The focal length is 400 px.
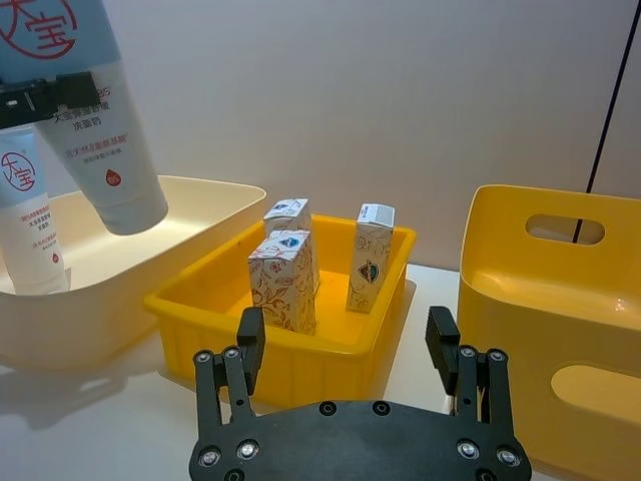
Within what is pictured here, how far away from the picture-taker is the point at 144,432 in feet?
0.891

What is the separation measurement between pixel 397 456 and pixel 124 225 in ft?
0.863

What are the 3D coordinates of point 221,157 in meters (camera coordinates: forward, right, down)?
(0.584, -0.149, -0.123)

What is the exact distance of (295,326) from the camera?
313 millimetres

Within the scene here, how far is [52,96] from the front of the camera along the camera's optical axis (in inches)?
8.60

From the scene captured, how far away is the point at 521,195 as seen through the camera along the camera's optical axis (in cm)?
45.5

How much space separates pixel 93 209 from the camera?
0.559 m

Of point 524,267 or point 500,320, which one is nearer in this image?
point 500,320

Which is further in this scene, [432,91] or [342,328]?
[432,91]

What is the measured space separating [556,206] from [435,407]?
0.930 feet

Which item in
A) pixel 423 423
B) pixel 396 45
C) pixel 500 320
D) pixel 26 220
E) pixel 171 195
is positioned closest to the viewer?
pixel 423 423

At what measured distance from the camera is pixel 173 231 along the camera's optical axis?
2.015 feet

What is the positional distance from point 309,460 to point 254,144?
0.498 m

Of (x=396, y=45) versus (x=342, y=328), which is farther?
(x=396, y=45)

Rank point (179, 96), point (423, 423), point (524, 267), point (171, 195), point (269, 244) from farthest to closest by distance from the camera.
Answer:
1. point (171, 195)
2. point (179, 96)
3. point (524, 267)
4. point (269, 244)
5. point (423, 423)

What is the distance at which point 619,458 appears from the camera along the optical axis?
22.4 centimetres

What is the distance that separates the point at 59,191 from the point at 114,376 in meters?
0.547

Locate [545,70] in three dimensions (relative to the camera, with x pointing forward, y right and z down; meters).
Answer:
(0.408, 0.233, -0.178)

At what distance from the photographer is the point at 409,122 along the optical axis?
0.473 m

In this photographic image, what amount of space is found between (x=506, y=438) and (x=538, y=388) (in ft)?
0.460

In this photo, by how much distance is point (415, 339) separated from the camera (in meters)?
0.379

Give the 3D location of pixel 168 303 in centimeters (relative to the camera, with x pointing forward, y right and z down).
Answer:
(29.1, -11.4, 4.6)

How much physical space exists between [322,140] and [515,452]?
45.5 cm
